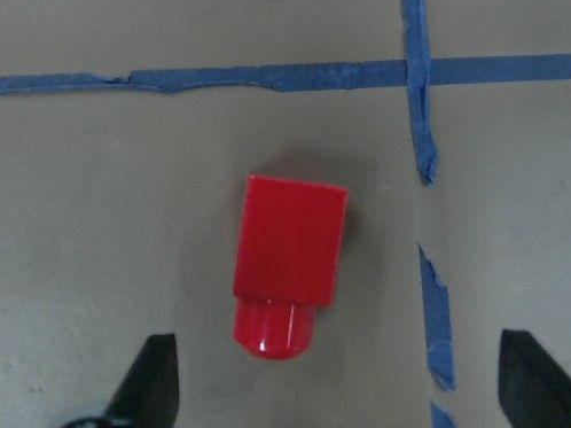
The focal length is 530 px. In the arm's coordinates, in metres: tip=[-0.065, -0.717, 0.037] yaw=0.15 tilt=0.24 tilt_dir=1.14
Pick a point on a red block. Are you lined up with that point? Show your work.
Red block: at (283, 263)
Where the gripper would land: (316, 318)
Error right in the picture ~ -0.015 m
Error up in the picture ~ 0.025 m
Picture right, in the arm's axes = (cos(yaw), sin(yaw)) = (cos(0.15), sin(0.15)) = (0.989, 0.149)
Picture up, in the arm's axes = (-sin(yaw), cos(yaw)) = (-0.149, 0.989)
Move = error right * picture right + error up * picture up = -0.015 * (0.989, 0.149) + 0.025 * (-0.149, 0.989) = (-0.019, 0.022) m
Goal = tip + move = (-0.065, -0.717) + (-0.019, 0.022) = (-0.084, -0.695) m
Distance to move = sqrt((-0.019)**2 + 0.022**2) = 0.029 m
Lined up (within 0.02 m)? 0.029 >= 0.02, so no
